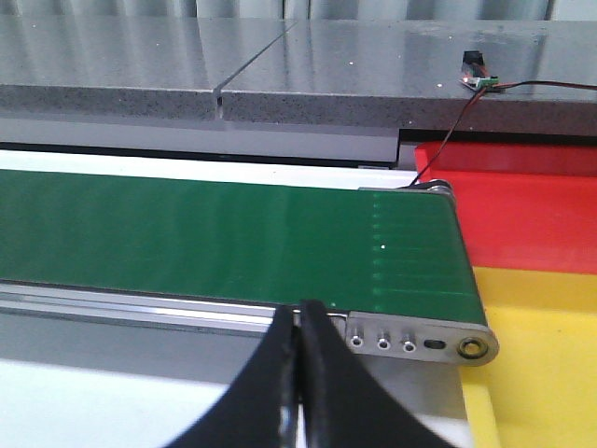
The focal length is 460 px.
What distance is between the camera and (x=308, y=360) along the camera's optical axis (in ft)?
0.289

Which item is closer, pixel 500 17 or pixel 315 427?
pixel 315 427

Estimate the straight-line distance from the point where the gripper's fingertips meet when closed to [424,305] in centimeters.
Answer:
15.6

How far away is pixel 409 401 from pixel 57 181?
0.338 metres

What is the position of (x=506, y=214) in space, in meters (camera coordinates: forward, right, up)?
(0.467, 0.208, 0.000)

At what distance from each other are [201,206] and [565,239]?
0.329 m

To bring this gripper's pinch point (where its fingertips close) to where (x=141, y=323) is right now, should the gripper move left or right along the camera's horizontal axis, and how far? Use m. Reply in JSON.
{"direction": "left", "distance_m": 0.099}

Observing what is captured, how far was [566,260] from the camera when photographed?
1.297 feet

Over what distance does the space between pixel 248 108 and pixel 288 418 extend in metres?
0.514

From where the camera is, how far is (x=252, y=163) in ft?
1.949

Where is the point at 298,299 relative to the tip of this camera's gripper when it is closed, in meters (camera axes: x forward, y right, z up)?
(0.148, -0.002, -0.018)

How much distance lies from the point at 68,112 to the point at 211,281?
0.439m

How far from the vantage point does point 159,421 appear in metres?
0.276

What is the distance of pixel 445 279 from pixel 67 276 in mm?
233

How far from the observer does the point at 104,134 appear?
0.617 metres

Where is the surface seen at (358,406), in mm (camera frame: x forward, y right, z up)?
(70, 9, -29)

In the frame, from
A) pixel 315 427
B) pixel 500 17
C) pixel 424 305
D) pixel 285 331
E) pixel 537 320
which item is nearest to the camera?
pixel 315 427

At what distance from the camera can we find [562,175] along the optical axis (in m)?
0.531

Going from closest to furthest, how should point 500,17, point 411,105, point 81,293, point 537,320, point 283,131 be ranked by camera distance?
point 81,293, point 537,320, point 411,105, point 283,131, point 500,17

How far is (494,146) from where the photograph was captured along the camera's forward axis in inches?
20.86

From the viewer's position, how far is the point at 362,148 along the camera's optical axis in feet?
1.864

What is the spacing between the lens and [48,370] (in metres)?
0.311

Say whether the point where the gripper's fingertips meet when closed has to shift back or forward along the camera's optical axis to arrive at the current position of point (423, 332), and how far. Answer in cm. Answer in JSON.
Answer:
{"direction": "forward", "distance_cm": 13.0}

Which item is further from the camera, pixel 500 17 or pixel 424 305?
pixel 500 17

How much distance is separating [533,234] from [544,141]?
149 millimetres

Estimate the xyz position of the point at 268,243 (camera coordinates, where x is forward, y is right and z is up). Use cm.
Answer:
(31.5, -2.3, -2.0)

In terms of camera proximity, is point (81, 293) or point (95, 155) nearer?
point (81, 293)
